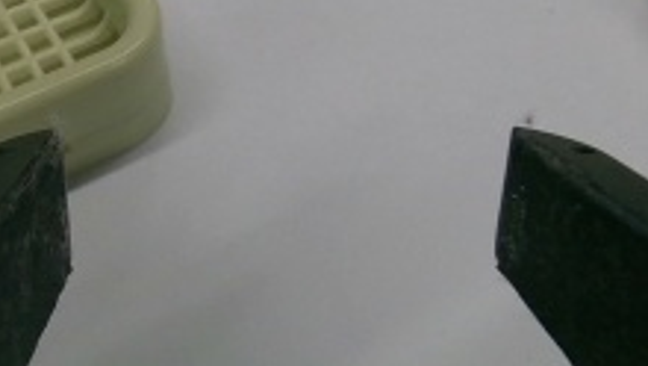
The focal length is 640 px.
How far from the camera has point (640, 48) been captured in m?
0.22

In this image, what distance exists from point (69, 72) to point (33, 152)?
61 millimetres

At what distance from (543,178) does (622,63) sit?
0.14 metres

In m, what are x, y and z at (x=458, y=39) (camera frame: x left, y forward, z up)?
(-0.042, 0.209, 0.046)

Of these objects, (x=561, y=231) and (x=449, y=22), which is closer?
(x=561, y=231)

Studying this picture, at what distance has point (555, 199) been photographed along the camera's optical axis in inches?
3.64

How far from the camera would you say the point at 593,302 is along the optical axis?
0.286ft

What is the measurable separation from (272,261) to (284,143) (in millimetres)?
35

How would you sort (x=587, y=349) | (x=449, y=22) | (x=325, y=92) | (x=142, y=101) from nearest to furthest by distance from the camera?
(x=587, y=349) < (x=142, y=101) < (x=325, y=92) < (x=449, y=22)

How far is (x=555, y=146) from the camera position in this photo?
9.8 centimetres

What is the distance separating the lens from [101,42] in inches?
6.41

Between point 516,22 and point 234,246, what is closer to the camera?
point 234,246

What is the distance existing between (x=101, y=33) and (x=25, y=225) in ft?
0.32

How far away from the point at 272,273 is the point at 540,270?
76mm

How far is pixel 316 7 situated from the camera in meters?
0.21

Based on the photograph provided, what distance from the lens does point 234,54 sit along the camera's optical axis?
191 mm

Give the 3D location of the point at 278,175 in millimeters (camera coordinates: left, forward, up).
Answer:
(13, 172, 2)

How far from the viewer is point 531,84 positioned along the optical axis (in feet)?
0.67

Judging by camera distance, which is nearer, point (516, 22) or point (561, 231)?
point (561, 231)

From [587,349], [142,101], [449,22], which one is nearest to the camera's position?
[587,349]

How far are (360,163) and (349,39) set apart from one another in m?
0.05

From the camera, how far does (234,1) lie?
0.662ft

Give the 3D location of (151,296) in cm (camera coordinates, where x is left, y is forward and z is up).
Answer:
(4.1, 14.9, -2.7)
